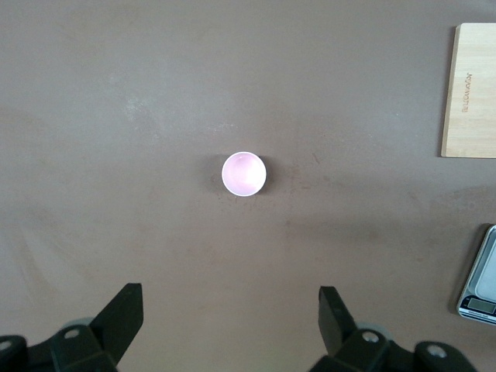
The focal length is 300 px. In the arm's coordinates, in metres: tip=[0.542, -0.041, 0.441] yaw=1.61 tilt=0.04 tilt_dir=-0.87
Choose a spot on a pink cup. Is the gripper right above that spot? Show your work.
Pink cup: at (243, 170)
Where the gripper would land: (251, 195)
Gap right in the picture ≈ -0.014 m
Gap up in the picture ≈ 0.053 m
Picture right, in the arm's axes = (cos(yaw), sin(yaw)) = (cos(1.61), sin(1.61)) = (-0.039, 0.999)
Picture up, in the arm's axes = (-sin(yaw), cos(yaw)) = (-0.999, -0.039)
Move = gap right · picture right + gap up · picture up = -0.014 · (-0.039, 0.999) + 0.053 · (-0.999, -0.039) = (-0.052, -0.016) m
Goal = tip + move = (0.542, -0.041) + (-0.052, -0.016) = (0.490, -0.057) m
Distance to move = √((-0.052)² + (-0.016)²) = 0.054 m
Lined up (within 0.02 m)? 0.054 ≥ 0.02, so no
